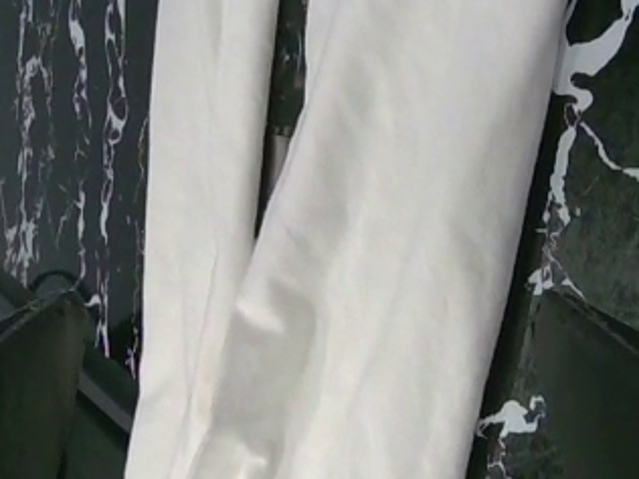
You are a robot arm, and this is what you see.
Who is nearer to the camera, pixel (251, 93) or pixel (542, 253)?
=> pixel (542, 253)
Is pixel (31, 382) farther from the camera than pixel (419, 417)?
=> no
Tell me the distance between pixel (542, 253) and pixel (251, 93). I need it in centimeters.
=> 14.1
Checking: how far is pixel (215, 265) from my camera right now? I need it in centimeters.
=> 32.9
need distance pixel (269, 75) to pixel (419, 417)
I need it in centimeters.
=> 14.5
